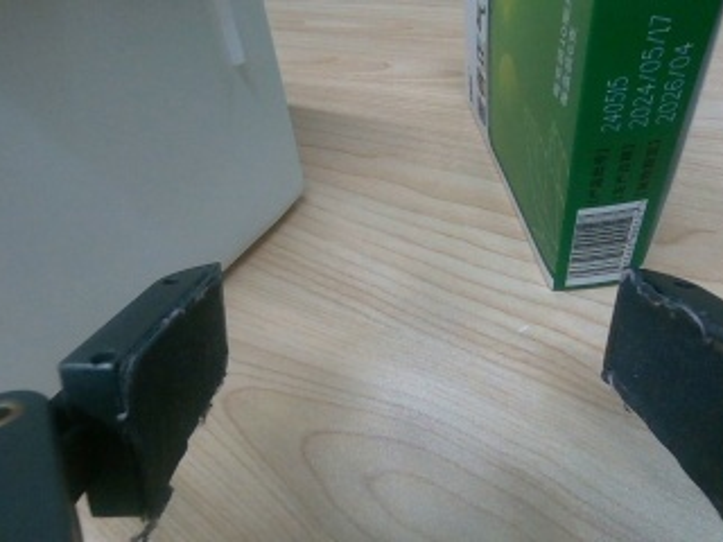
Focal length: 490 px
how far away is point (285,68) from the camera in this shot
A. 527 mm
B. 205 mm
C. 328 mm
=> C. 328 mm
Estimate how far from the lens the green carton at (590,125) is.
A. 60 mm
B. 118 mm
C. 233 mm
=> B. 118 mm
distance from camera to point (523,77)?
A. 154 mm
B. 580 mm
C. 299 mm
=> A. 154 mm
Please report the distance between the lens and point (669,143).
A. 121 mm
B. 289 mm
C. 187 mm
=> A. 121 mm
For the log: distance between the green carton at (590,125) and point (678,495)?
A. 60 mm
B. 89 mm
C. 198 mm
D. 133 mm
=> B. 89 mm
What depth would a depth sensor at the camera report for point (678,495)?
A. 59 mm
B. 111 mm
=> B. 111 mm
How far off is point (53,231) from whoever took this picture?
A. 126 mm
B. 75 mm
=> A. 126 mm
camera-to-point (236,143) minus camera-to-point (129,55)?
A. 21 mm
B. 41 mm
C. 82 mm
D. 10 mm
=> B. 41 mm
